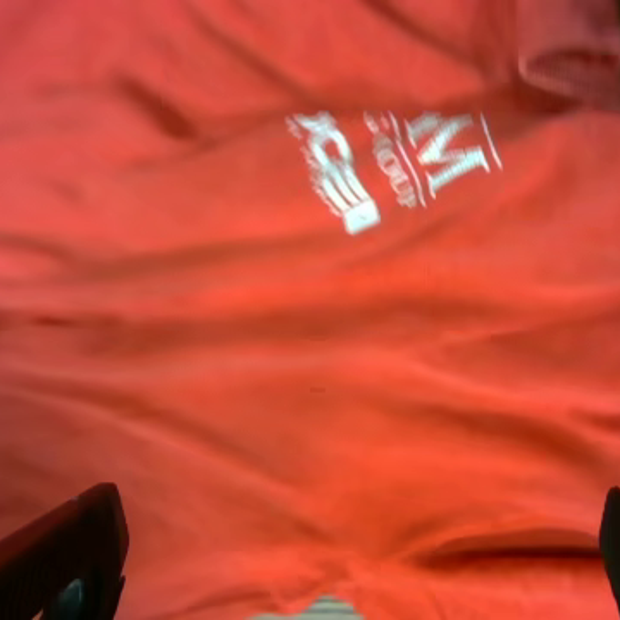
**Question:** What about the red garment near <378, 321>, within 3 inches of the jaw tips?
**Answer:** No

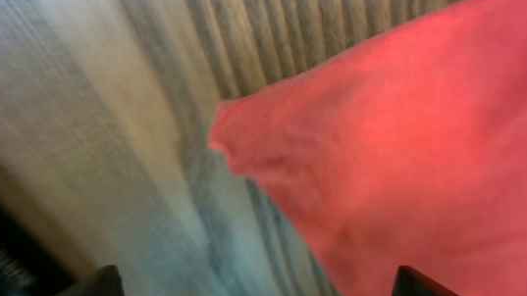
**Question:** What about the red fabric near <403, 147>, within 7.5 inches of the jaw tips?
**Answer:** Yes

